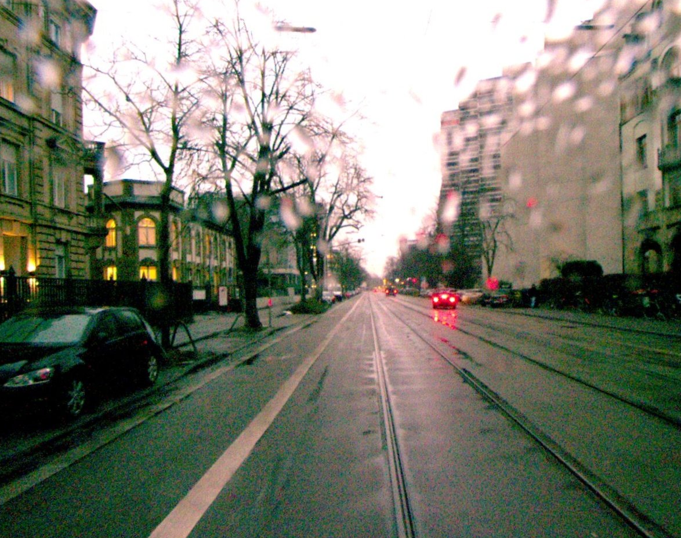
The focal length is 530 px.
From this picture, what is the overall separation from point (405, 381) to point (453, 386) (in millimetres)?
1008

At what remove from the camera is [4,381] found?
6568 mm

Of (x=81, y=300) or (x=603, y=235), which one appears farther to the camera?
(x=603, y=235)

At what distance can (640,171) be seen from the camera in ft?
105

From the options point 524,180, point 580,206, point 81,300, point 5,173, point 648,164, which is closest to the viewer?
point 81,300

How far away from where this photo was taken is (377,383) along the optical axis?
9196mm

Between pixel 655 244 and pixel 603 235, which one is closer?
pixel 655 244

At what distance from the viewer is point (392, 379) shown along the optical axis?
9582 millimetres

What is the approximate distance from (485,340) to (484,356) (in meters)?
3.66

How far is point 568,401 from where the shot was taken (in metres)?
7.08

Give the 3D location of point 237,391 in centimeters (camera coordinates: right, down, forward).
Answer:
(-172, 217, 951)

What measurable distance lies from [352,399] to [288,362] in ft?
16.6

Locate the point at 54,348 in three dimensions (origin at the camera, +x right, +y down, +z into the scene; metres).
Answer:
(-4.47, 1.30, 8.98)

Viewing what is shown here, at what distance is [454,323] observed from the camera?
22551mm

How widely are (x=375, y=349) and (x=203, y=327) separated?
12234 mm

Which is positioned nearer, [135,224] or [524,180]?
[135,224]

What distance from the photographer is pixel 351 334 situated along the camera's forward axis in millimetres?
18873

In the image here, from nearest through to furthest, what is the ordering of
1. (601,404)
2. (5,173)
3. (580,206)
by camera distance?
(601,404)
(5,173)
(580,206)

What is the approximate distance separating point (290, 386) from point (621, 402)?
17.4ft

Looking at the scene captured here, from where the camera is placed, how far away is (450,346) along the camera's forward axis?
14.0 meters

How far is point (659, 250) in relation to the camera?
28354 millimetres

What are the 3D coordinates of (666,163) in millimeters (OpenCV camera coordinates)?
(18574, -5970, 28192)

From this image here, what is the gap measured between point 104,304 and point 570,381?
15361 mm
